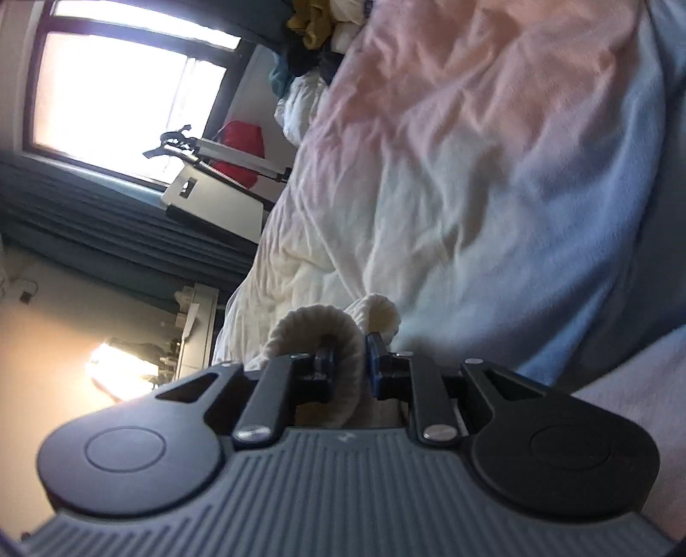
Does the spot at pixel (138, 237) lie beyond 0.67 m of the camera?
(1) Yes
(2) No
(1)
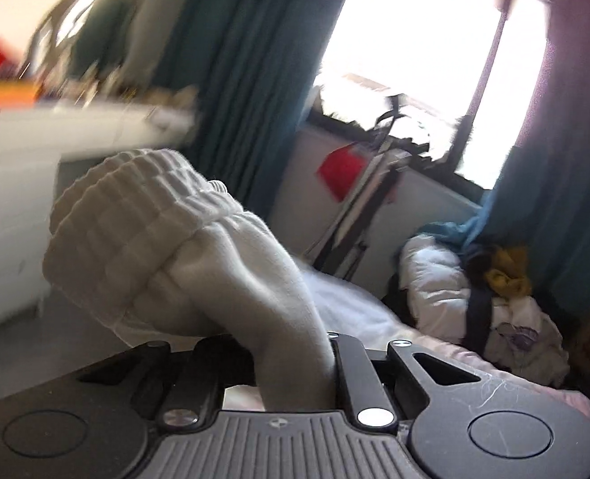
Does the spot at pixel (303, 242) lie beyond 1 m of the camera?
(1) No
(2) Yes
(2)
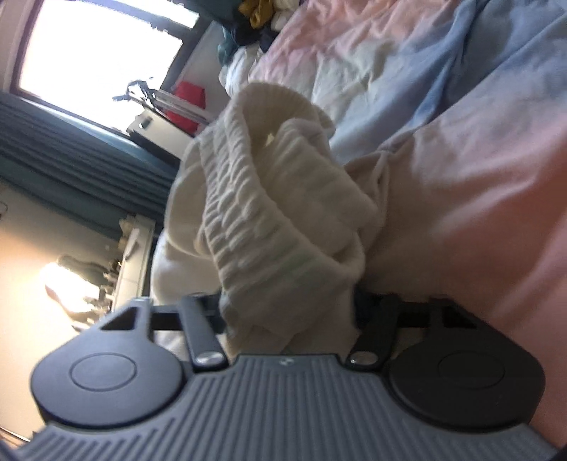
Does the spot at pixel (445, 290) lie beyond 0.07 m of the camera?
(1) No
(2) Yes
(2)
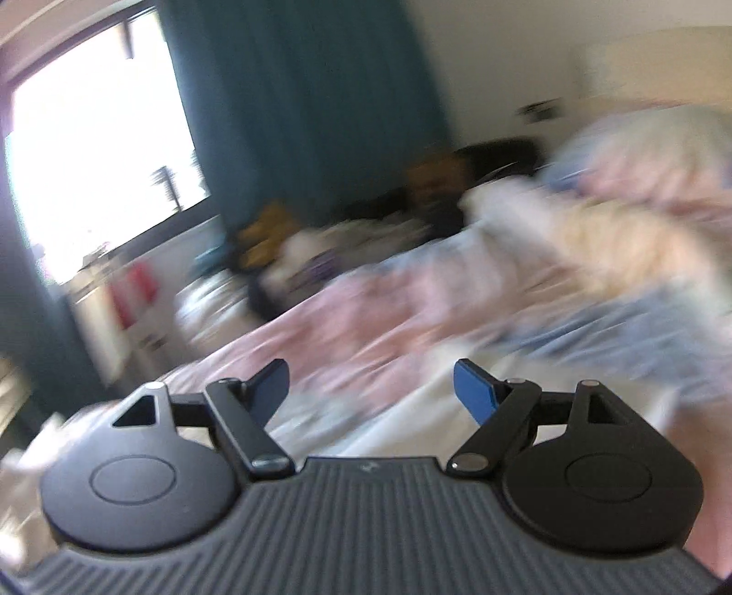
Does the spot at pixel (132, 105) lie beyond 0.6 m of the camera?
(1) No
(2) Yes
(2)
